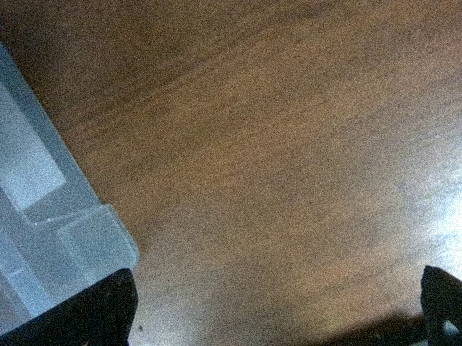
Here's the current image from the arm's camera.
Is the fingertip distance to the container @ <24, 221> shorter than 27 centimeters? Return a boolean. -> false
